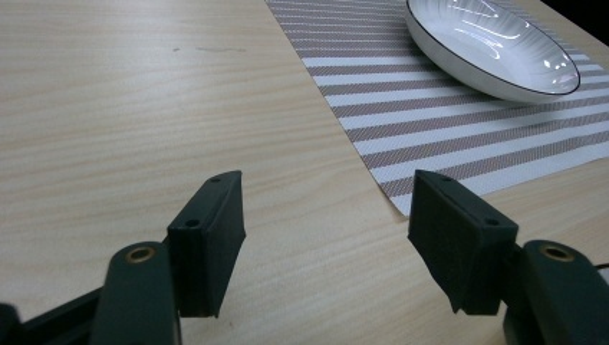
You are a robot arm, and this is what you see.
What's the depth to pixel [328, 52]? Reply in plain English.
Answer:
Maybe 270 mm.
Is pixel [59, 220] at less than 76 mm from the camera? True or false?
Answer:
false
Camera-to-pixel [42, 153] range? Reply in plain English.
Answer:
Pixel [42, 153] sits about 149 mm away.
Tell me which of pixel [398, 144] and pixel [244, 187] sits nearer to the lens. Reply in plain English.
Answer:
Going with pixel [244, 187].
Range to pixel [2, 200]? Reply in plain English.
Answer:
Somewhere near 132 mm.
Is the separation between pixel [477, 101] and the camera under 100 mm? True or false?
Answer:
false
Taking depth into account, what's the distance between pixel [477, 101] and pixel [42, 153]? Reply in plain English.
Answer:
It comes to 321 mm.
